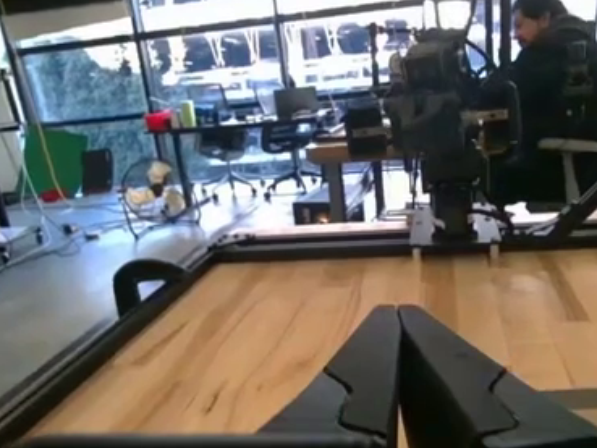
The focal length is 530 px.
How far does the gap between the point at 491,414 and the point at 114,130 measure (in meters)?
5.494

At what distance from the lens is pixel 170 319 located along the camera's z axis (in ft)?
2.184

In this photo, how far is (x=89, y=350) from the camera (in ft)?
1.873

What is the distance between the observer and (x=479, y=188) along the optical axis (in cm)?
74.0

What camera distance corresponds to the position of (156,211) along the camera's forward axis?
4886 mm

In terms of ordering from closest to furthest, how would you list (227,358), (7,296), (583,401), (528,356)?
(583,401) → (528,356) → (227,358) → (7,296)

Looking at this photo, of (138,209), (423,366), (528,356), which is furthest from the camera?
(138,209)

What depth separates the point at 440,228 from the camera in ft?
2.466

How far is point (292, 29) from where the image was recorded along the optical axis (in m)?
4.703

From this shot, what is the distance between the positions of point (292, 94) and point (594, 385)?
4275 millimetres

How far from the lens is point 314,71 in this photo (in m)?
4.723

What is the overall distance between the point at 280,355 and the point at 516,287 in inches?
11.79

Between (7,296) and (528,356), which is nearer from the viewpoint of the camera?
(528,356)

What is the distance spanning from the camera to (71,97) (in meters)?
5.215

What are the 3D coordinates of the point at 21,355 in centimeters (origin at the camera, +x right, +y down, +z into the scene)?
(-134.7, 64.5, 267.8)

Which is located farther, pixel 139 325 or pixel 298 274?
pixel 298 274

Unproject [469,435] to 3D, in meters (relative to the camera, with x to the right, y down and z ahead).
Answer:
(0.020, 0.025, 0.058)

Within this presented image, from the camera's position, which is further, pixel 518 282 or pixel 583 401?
pixel 518 282

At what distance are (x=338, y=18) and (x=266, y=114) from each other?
3.432ft

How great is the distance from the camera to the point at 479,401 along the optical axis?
2.48 inches

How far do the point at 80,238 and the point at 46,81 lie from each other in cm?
164.3

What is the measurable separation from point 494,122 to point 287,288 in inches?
13.45

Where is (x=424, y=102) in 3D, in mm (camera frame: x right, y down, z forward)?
(140, -134, 571)
